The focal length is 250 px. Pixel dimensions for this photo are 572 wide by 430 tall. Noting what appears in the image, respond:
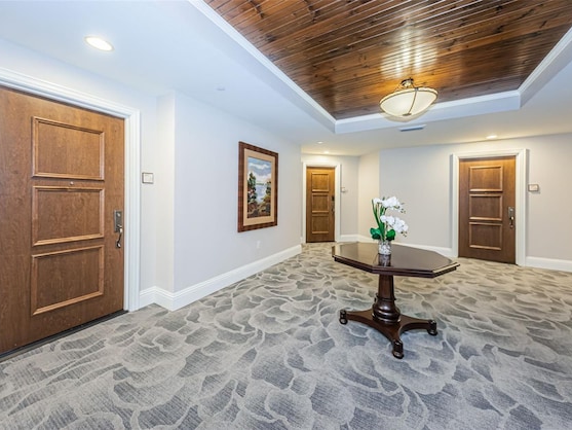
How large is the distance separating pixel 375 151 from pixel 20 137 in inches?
248

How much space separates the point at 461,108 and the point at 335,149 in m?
2.76

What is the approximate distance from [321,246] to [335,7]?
5195 millimetres

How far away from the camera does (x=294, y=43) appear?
2.26 metres

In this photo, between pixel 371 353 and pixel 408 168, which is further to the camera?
pixel 408 168

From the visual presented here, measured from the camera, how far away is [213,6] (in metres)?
1.83

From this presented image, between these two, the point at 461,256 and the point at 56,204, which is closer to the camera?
the point at 56,204

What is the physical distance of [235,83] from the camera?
8.38ft

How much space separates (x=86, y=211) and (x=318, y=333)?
2.50 metres

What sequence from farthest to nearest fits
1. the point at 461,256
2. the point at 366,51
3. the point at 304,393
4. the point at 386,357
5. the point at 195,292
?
1. the point at 461,256
2. the point at 195,292
3. the point at 366,51
4. the point at 386,357
5. the point at 304,393

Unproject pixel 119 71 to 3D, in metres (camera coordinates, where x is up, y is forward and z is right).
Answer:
(1.34, 2.33, -1.57)

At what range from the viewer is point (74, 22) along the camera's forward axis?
1.66 meters

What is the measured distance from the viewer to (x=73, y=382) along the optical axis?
1680mm

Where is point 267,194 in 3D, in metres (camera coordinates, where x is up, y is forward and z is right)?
(0.34, 4.36, -0.33)

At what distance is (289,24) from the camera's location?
2006 millimetres

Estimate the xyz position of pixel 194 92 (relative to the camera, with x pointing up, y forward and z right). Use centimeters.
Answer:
(136, 278, -102)

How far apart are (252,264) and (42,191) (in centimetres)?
267

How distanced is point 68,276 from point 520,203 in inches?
269

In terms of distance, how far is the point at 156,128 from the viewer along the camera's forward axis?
9.61ft

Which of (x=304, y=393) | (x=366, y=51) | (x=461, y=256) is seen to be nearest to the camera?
(x=304, y=393)

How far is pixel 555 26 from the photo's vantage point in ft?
6.82

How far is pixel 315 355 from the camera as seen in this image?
80.3 inches

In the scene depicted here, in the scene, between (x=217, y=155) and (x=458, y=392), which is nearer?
(x=458, y=392)
